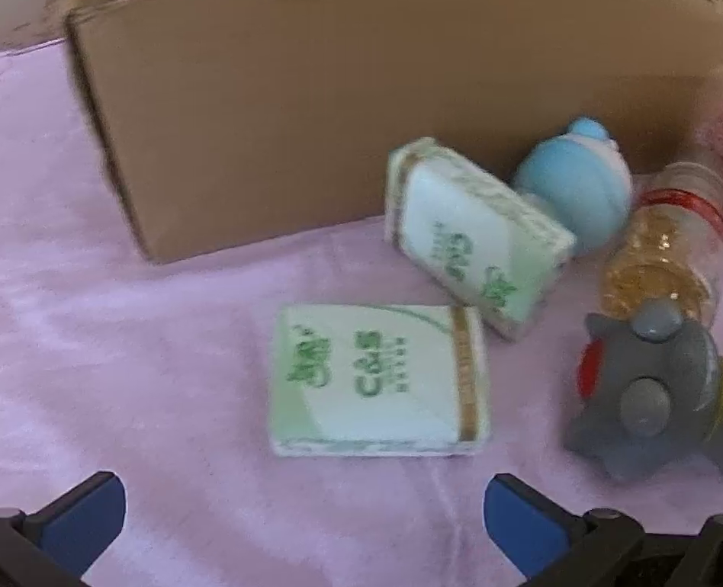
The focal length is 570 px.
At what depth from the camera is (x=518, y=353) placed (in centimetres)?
18.8

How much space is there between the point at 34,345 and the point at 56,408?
1.16 inches

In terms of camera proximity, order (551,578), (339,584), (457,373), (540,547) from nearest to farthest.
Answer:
(551,578)
(540,547)
(339,584)
(457,373)

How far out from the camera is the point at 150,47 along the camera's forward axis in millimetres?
135

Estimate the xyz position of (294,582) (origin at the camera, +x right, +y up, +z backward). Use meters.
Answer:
(-0.017, -0.078, -0.139)

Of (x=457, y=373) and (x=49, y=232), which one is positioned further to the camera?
(x=49, y=232)

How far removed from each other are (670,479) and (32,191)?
0.284 meters

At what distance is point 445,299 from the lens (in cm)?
20.0

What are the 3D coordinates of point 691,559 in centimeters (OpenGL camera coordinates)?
(5.4, -4.1, -7.3)

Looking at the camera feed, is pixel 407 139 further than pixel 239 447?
Yes

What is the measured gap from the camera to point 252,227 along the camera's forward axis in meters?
0.204

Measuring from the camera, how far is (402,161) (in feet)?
0.593

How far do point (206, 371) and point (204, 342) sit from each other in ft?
0.037

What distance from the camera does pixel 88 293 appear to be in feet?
0.634

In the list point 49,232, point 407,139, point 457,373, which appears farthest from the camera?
point 49,232

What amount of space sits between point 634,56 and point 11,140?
294 mm

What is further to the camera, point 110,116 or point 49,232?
point 49,232

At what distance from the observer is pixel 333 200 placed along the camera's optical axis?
205 mm

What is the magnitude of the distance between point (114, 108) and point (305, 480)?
4.79 inches

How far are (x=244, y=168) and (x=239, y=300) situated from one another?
0.046 metres

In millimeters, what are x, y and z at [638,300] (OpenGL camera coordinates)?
(95, -1, -178)

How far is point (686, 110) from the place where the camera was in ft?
0.724

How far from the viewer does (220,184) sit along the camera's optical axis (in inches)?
7.19
